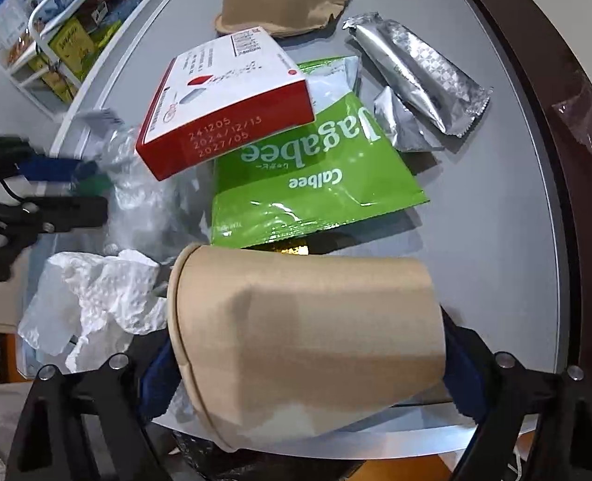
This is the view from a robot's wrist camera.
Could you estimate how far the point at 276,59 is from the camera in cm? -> 10.8
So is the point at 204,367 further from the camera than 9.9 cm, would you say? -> No.
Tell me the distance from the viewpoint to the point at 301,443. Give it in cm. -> 11.2
